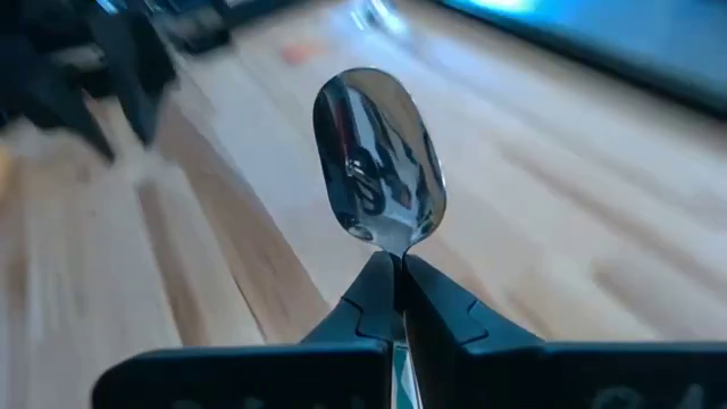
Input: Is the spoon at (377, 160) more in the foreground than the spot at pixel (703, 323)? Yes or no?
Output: Yes.
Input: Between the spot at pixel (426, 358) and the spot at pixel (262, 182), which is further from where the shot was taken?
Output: spot at pixel (262, 182)
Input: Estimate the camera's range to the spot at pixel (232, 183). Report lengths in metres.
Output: 0.313
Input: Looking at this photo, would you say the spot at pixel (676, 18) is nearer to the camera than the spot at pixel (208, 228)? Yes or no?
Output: No.
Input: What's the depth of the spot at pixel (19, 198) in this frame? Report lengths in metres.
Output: 0.340
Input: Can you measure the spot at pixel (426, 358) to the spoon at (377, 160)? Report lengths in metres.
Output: 0.047
